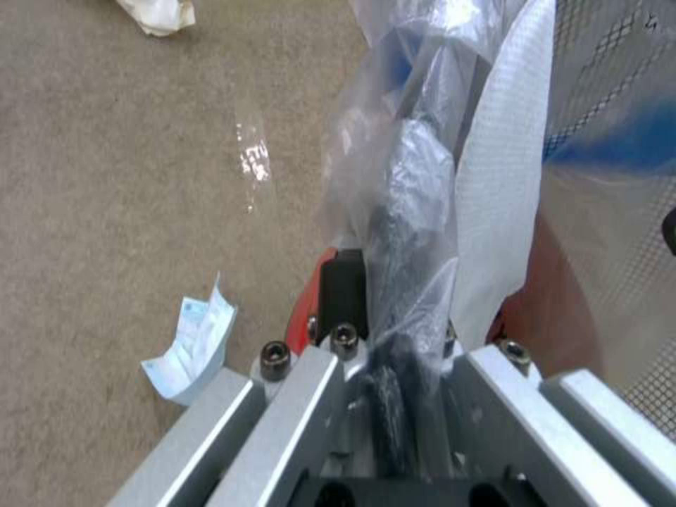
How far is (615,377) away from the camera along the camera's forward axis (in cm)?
19.6

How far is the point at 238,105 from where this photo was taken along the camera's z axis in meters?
0.54

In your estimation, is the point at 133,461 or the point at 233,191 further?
the point at 233,191

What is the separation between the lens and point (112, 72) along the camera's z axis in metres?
0.52

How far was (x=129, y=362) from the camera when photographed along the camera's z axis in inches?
15.71

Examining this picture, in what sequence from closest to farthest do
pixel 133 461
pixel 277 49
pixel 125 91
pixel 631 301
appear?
pixel 631 301 < pixel 133 461 < pixel 125 91 < pixel 277 49

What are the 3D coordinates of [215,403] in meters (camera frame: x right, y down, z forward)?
(-0.027, 0.024, 0.074)

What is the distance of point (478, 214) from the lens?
10.9 centimetres

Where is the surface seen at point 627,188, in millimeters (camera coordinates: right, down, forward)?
(150, -26, 178)

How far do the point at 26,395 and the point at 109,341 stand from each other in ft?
0.28

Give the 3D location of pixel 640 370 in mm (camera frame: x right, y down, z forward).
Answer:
(164, 48, 186)

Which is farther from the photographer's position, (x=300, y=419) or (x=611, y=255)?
(x=611, y=255)

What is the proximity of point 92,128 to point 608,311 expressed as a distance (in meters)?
0.61

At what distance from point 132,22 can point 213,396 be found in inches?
25.71

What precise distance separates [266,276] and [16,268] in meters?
0.30

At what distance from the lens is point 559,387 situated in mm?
74

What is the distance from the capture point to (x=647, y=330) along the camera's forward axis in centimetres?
18.3

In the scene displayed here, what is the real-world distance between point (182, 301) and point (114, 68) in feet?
1.04

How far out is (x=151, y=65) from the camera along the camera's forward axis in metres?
0.54

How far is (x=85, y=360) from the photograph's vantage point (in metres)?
0.39

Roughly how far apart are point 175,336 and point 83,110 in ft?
0.98

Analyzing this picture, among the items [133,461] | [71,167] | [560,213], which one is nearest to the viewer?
[560,213]
